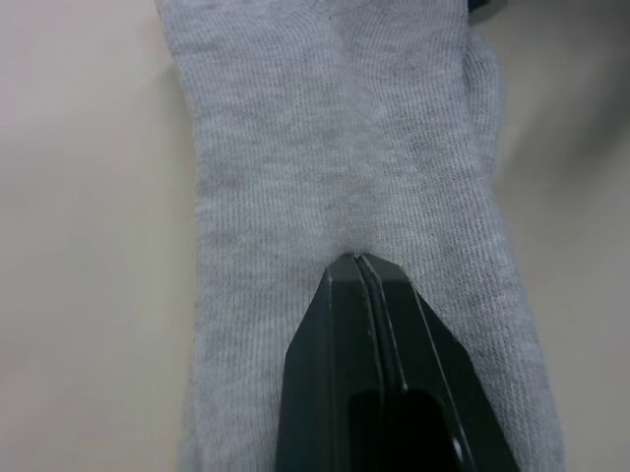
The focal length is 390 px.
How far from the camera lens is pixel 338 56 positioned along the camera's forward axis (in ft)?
0.335

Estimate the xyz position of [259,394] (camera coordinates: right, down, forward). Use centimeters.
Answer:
(-1.1, 3.1, 7.4)

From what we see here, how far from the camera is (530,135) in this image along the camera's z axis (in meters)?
0.102

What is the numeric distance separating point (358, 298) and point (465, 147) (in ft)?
0.178

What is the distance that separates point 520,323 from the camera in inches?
3.10

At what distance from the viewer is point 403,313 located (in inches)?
2.64

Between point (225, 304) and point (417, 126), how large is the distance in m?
0.067

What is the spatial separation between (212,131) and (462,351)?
0.070 metres

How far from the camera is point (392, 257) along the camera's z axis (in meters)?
0.093

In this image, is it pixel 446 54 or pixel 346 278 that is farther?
pixel 446 54

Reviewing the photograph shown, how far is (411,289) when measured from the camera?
0.072m

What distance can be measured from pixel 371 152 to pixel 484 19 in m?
0.053

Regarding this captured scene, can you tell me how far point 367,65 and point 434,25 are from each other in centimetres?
2.2

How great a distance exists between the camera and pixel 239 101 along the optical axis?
0.305 feet

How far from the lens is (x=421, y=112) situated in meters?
0.103

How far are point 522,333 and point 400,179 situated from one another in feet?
0.149

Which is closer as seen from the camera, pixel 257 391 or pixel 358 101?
pixel 257 391

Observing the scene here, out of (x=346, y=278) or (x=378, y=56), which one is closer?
(x=346, y=278)

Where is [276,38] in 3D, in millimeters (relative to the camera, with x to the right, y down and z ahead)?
(-10, -50, 99)

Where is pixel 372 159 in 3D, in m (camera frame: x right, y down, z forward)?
(0.015, -0.019, 0.100)

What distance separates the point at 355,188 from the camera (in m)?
0.096
